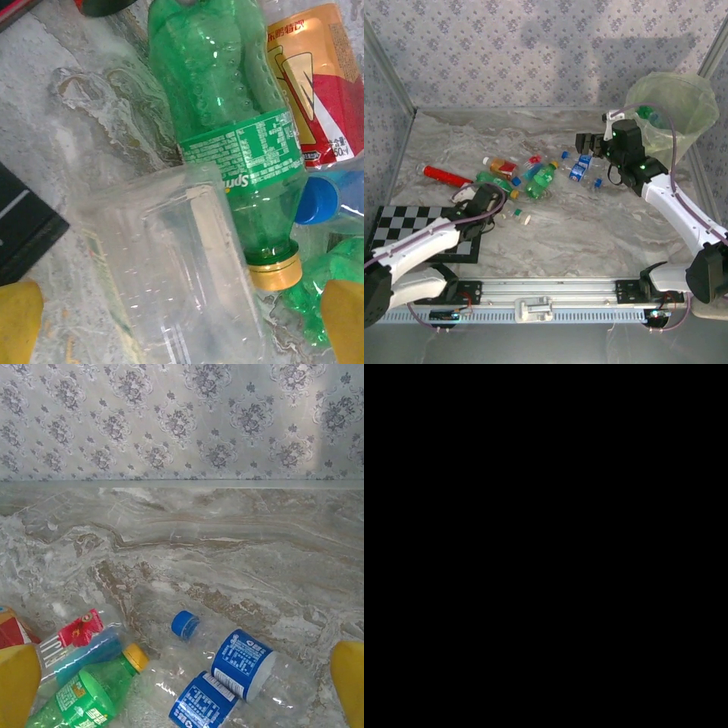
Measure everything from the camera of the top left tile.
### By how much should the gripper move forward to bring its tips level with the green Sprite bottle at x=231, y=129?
roughly 2.4 inches

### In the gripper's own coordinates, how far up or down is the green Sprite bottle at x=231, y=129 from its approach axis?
1.4 inches up

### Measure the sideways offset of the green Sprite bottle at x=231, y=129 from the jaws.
0.9 inches to the right

